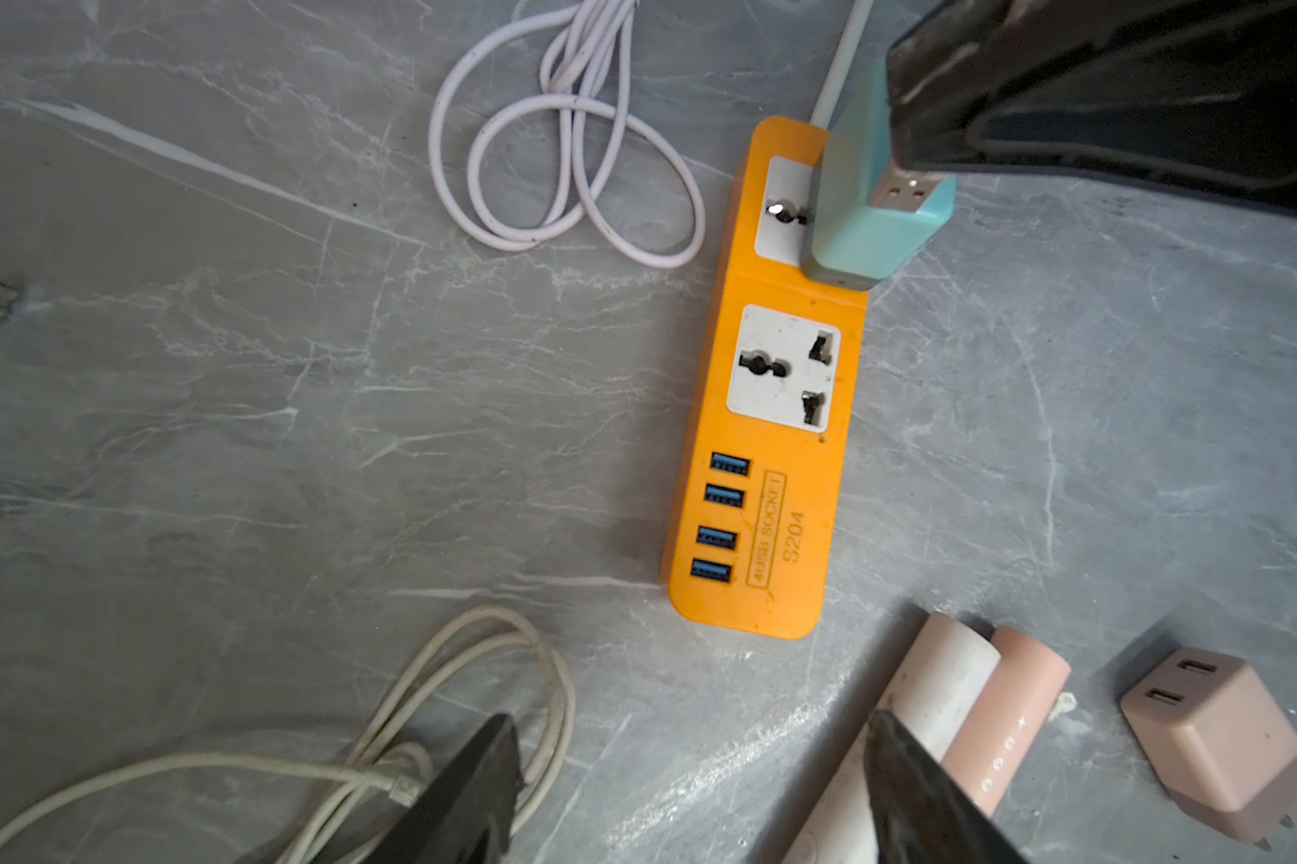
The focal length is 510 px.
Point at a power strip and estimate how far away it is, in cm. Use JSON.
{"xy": [748, 542], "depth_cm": 15.7}
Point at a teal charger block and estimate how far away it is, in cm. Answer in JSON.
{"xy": [860, 240], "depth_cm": 13.9}
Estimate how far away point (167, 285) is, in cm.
17.1
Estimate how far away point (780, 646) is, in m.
0.19
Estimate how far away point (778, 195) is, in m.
0.17
